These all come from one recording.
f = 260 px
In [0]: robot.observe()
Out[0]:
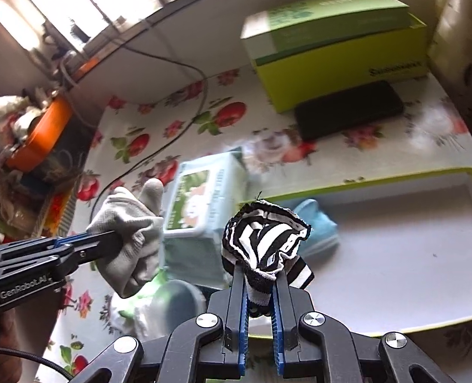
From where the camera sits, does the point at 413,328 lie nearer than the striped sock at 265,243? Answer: nope
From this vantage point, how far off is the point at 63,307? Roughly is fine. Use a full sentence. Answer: The distance between the lens and the point at 63,307 is 44 cm.
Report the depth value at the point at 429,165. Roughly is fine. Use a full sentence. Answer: The point at 429,165 is at a depth of 25 cm.
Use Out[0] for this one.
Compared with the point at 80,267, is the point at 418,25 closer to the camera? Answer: yep
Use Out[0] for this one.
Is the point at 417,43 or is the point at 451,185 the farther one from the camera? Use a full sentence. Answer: Of the point at 417,43 and the point at 451,185, the camera is farther from the point at 417,43.
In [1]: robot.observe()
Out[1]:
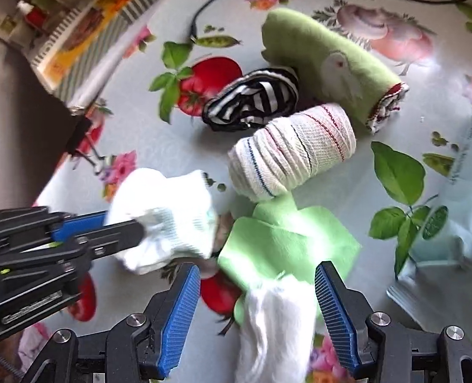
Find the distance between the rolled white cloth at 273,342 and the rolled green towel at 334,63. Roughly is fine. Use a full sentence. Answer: The real-world distance between the rolled white cloth at 273,342 and the rolled green towel at 334,63 is approximately 18 cm.
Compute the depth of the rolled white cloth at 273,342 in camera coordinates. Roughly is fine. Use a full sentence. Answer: From where the picture was taken, the rolled white cloth at 273,342 is about 14 cm away.
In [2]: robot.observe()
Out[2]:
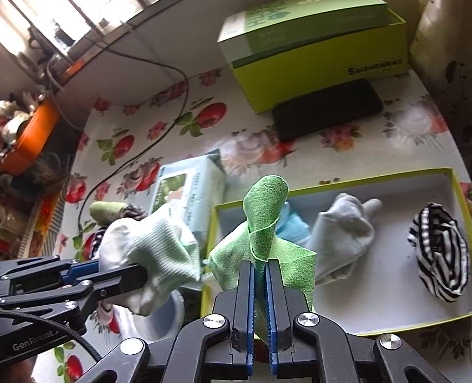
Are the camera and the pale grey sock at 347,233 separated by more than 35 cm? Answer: nope
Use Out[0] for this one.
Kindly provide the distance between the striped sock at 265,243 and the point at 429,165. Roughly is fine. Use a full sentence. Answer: The straight-line distance between the striped sock at 265,243 and the point at 429,165 is 26 cm.
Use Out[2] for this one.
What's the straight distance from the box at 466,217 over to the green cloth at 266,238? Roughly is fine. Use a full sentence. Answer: The straight-line distance between the box at 466,217 and the green cloth at 266,238 is 21 cm.
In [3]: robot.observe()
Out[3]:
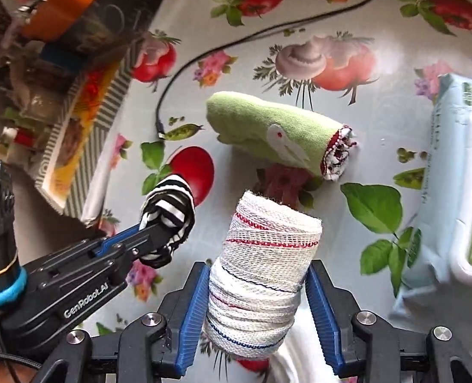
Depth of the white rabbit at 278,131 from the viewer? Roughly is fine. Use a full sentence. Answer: In this image, the depth of the white rabbit at 278,131 is roughly 17 cm.
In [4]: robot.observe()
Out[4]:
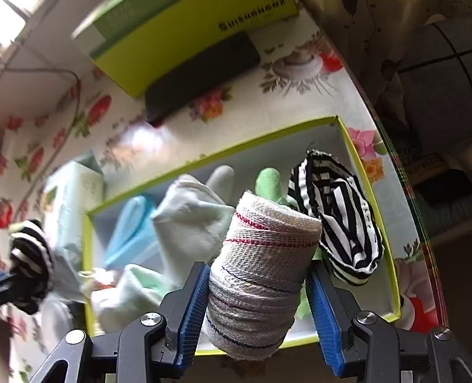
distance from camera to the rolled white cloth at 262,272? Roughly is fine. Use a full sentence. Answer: The rolled white cloth at 262,272 appears at a camera distance of 10 cm.
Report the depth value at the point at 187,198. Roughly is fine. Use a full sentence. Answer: The z-distance from the camera to the point at 187,198 is 19 cm.
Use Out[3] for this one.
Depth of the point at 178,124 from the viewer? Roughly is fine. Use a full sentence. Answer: The camera sees the point at 178,124 at a depth of 29 cm.
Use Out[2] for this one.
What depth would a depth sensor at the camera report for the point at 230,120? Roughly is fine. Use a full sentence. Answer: The point at 230,120 is at a depth of 45 cm.
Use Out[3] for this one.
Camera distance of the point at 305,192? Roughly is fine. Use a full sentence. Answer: The distance from the camera to the point at 305,192 comes out to 20 cm.
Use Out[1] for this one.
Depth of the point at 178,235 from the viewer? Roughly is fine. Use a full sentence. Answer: The distance from the camera to the point at 178,235 is 17 cm.
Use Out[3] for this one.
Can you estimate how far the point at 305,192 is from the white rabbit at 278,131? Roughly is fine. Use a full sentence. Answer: The white rabbit at 278,131 and the point at 305,192 sit about 6 cm from each other.
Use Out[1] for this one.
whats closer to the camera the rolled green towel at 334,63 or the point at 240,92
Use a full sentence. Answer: For the rolled green towel at 334,63 versus the point at 240,92, closer to the camera is the rolled green towel at 334,63.
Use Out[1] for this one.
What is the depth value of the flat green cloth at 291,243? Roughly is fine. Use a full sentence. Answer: The camera is separated from the flat green cloth at 291,243 by 16 cm.
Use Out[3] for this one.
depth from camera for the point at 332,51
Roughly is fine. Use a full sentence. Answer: The range from the camera to the point at 332,51 is 22 cm.
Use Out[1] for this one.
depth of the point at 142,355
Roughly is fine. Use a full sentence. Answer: By my estimate, the point at 142,355 is 6 cm from the camera.
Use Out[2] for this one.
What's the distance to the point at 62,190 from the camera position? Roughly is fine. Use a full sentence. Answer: The estimated depth of the point at 62,190 from the camera is 61 cm.
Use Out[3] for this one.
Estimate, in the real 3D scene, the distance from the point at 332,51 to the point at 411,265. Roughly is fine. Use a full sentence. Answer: Taking depth into account, the point at 332,51 and the point at 411,265 are 20 cm apart.
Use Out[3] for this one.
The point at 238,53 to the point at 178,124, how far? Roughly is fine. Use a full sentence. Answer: The straight-line distance between the point at 238,53 and the point at 178,124 is 11 cm.
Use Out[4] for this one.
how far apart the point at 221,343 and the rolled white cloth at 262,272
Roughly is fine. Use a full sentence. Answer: The distance from the point at 221,343 to the rolled white cloth at 262,272 is 4 cm.
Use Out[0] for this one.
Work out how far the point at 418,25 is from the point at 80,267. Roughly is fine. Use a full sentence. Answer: The distance separating the point at 418,25 and the point at 80,267 is roughly 75 cm.
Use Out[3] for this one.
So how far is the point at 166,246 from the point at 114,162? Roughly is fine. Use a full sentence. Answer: The estimated distance from the point at 114,162 to the point at 166,246 is 18 cm.
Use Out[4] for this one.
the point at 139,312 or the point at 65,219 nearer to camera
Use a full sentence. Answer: Comparing the point at 139,312 with the point at 65,219, the nearer to the camera is the point at 139,312.
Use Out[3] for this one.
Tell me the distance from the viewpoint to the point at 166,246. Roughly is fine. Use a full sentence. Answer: The range from the camera to the point at 166,246 is 20 cm.
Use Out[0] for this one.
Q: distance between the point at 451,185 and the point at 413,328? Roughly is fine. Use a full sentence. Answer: The 3D distance between the point at 451,185 and the point at 413,328 comes to 16 cm.
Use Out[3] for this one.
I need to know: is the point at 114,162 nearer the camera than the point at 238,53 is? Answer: nope
